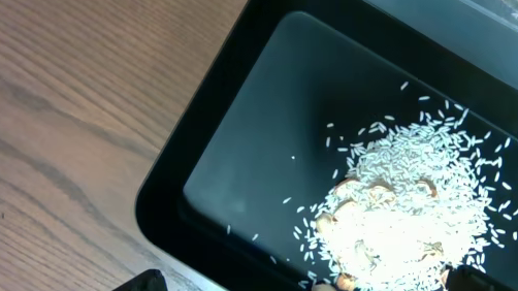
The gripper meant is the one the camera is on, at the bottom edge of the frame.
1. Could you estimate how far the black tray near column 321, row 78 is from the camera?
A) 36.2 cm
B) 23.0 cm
B)
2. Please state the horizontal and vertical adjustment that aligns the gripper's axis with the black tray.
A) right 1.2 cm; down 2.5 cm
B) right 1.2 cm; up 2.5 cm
B)
